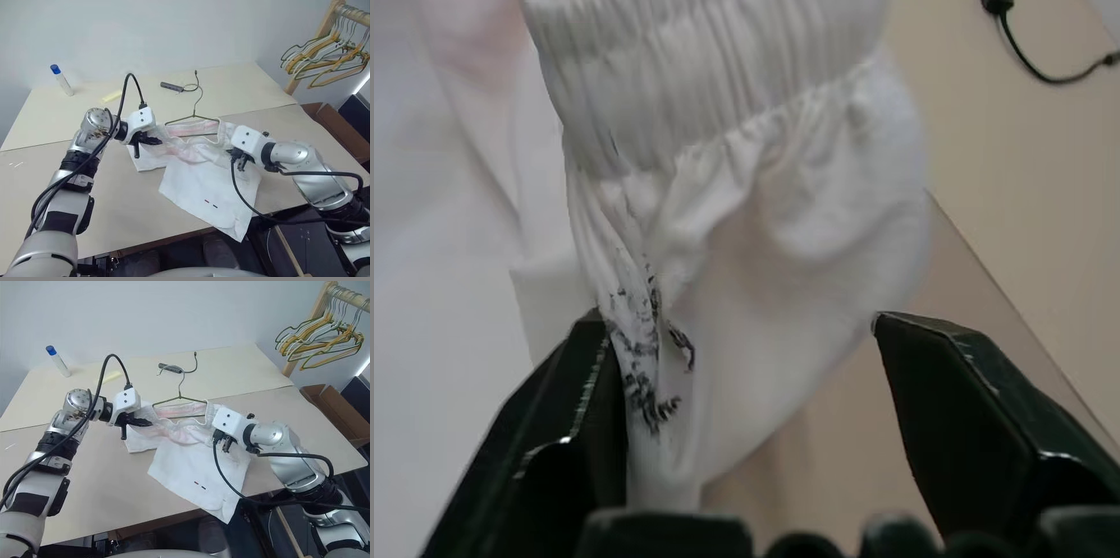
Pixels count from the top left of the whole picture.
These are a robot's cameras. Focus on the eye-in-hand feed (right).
**need distance the waistband cloth @ [708, 174] to the spot at [594, 15]
1. 2 inches
2. 1 inch**
2

**What's the z-distance of the waistband cloth @ [708, 174] from the camera?
1. 5 inches
2. 3 inches**
2

**What's the camera's distance to the spot at [829, 109]?
1. 5 inches
2. 2 inches
3. 3 inches
4. 9 inches**
3

**Looking at this photo, what's the depth of the spot at [773, 88]?
1. 2 inches
2. 3 inches**
2

